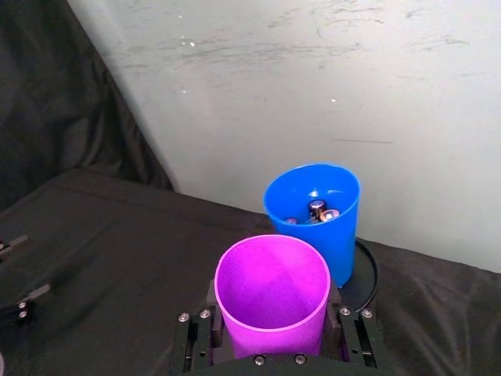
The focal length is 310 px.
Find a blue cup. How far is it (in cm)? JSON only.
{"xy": [329, 183], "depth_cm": 23.7}
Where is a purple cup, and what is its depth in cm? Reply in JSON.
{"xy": [272, 282], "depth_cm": 15.8}
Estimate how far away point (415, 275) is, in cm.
32.0
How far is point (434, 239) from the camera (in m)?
0.70
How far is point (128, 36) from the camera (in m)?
0.80
